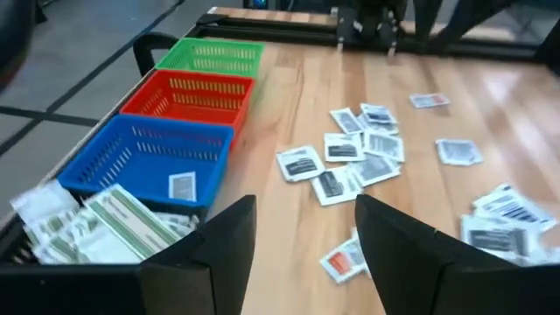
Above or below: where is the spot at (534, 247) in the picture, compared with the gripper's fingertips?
below

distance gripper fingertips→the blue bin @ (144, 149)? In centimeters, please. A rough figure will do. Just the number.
32

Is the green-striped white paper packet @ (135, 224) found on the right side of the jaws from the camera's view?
no

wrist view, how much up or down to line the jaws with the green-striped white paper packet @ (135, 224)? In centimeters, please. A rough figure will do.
8 down

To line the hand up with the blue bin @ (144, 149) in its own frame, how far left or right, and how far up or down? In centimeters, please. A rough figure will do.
19 left, 6 down

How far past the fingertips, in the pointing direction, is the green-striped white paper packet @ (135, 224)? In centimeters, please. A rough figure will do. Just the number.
11

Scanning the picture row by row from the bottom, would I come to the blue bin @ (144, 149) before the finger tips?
no

